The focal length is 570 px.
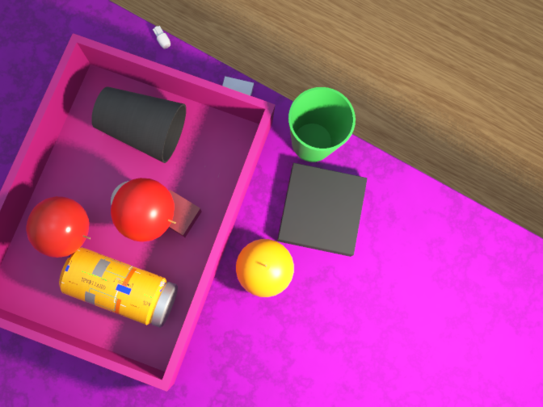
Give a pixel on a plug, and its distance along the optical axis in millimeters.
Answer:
(162,37), 848 millimeters

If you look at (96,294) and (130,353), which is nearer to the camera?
(96,294)

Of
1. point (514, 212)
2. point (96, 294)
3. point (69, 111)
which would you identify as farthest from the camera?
point (514, 212)

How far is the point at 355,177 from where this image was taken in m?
0.810

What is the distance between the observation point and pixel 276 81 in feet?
5.045

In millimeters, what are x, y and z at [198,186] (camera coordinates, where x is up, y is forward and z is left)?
(25, 822, 107)

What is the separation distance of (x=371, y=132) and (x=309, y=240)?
801mm

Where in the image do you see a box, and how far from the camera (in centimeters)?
[322,210], 79.9 centimeters

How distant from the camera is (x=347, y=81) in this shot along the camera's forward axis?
154.7 cm

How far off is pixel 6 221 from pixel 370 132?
1.013m

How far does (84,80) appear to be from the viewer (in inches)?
33.16

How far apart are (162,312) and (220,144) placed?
0.261 metres

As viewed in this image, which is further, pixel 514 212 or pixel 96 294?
pixel 514 212

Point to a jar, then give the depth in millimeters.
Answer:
[118,287], 725 millimeters

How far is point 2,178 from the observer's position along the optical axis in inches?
31.99

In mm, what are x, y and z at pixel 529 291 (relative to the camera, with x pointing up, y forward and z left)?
(-125, 821, -367)

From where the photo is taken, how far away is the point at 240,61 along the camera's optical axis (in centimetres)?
154.3

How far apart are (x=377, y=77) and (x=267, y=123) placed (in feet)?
2.857

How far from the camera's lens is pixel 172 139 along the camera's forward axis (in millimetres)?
828

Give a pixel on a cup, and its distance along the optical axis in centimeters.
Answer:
(320,123), 84.0 centimeters

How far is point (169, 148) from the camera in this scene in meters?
0.822
